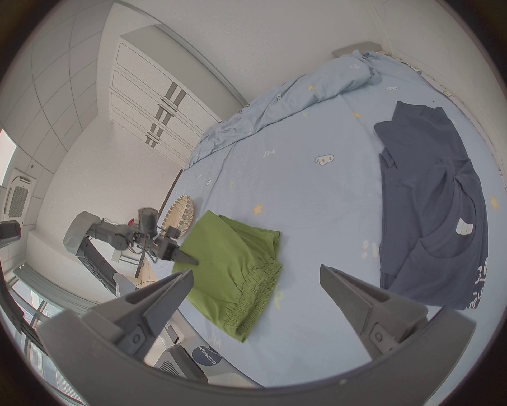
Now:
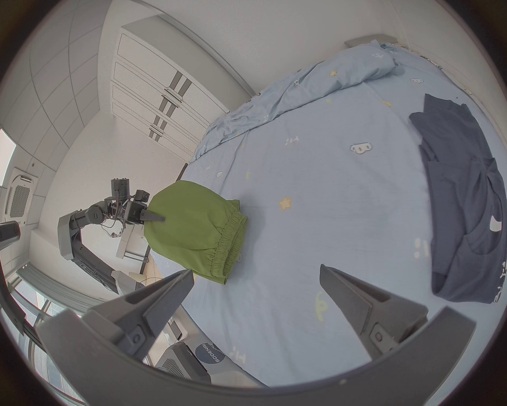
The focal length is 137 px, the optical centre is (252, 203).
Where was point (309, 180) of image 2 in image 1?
[278, 190]
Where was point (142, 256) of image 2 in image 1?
[138, 260]
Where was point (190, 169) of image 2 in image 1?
[184, 176]
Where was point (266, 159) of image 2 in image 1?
[247, 170]
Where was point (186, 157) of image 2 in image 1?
[182, 163]
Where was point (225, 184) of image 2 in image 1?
[212, 191]
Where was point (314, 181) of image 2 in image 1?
[282, 190]
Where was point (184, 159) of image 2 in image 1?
[180, 166]
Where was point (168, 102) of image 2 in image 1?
[164, 111]
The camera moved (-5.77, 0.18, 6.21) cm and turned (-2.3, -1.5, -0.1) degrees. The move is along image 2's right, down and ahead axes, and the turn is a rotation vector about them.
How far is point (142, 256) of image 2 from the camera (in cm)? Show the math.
In image 1: (138, 260)
Lens distortion: too large to triangulate
Depth by eye ~ 263.0 cm
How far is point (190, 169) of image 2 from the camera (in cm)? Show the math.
In image 1: (184, 176)
Lens distortion: too large to triangulate
Depth by eye ~ 119.9 cm
